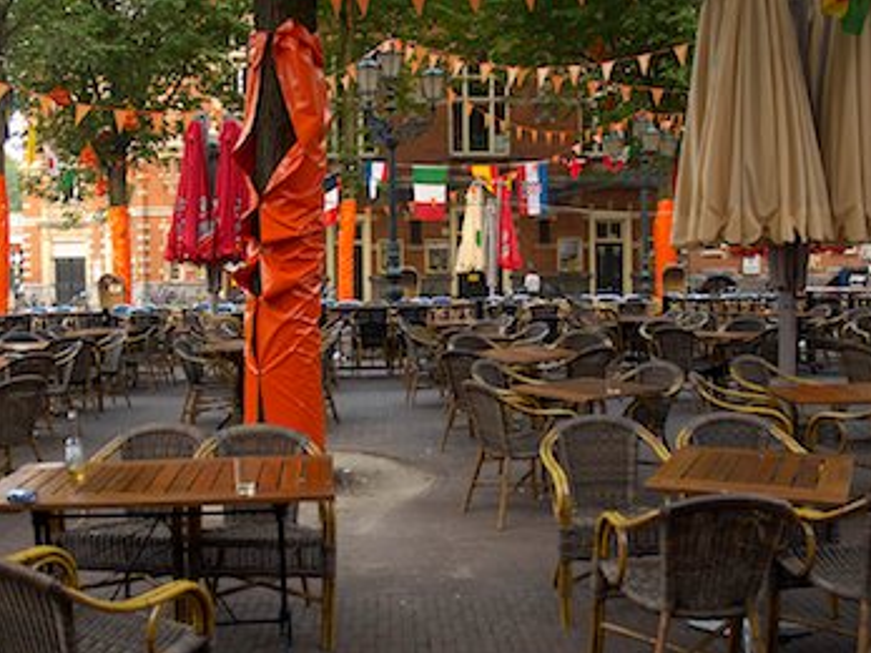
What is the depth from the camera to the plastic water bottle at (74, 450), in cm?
435.9
